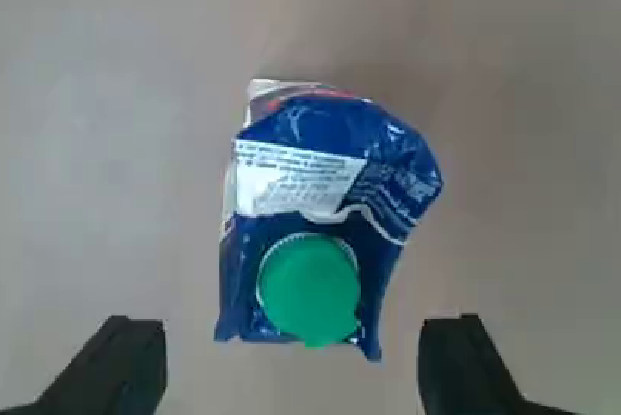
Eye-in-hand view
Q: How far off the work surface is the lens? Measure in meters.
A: 0.364 m
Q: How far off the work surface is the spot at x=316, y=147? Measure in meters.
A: 0.191 m
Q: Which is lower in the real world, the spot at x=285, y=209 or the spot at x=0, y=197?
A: the spot at x=0, y=197
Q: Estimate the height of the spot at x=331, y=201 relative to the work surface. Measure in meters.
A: 0.185 m
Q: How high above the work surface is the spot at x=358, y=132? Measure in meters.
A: 0.186 m
